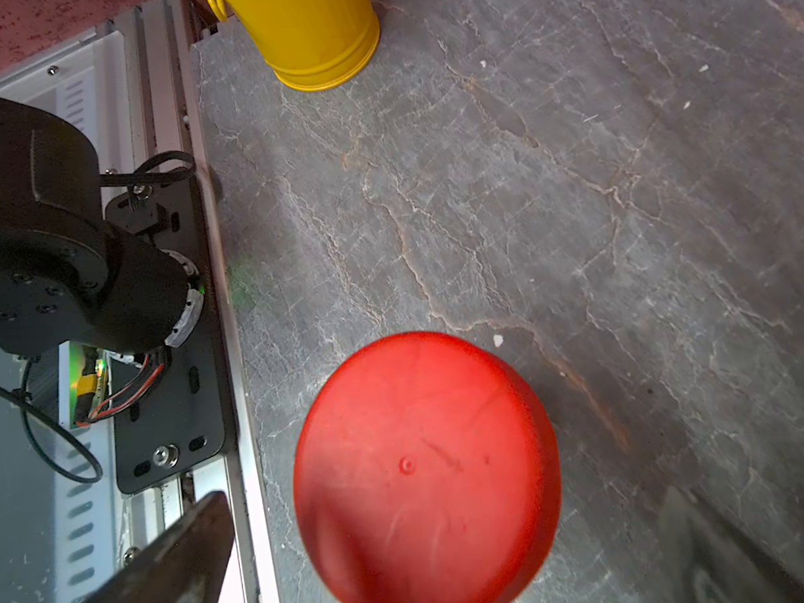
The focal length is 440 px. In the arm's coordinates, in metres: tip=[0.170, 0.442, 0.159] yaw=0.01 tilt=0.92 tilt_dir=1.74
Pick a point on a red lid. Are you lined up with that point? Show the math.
Red lid: at (429, 451)
Going straight down, the gripper lands at: (451, 519)
Error right in the picture ≈ -0.005 m
Error up in the picture ≈ 0.014 m
Picture right, in the arm's axes = (cos(yaw), sin(yaw)) = (cos(0.01), sin(0.01)) = (1.000, 0.010)
Picture up, in the arm's axes = (-sin(yaw), cos(yaw)) = (-0.010, 1.000)
Move = error right × picture right + error up × picture up = -0.005 × (1.000, 0.010) + 0.014 × (-0.010, 1.000) = (-0.005, 0.014) m
Target = tip + move = (0.170, 0.442) + (-0.005, 0.014) = (0.165, 0.456) m
Length of the move = √((-0.005)² + 0.014²) = 0.015 m
Lined up (within 0.02 m)? 0.015 < 0.02, so yes
